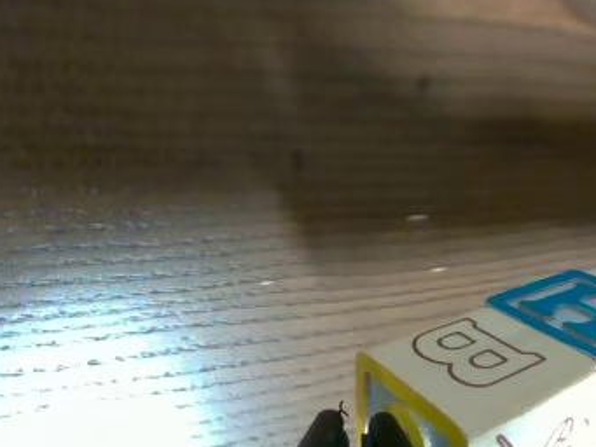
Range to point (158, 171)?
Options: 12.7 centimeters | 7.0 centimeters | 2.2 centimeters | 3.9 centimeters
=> 12.7 centimeters
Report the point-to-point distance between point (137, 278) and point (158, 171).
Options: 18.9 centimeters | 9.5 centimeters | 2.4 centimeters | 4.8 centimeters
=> 2.4 centimeters
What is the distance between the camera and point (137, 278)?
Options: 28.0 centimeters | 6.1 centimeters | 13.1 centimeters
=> 13.1 centimeters
